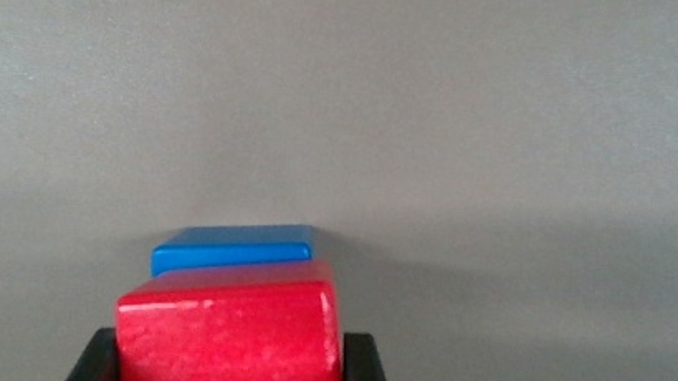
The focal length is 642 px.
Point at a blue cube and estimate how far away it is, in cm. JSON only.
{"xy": [231, 249], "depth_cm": 19.7}
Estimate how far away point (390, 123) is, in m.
0.238
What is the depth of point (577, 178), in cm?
23.5
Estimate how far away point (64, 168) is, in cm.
24.4
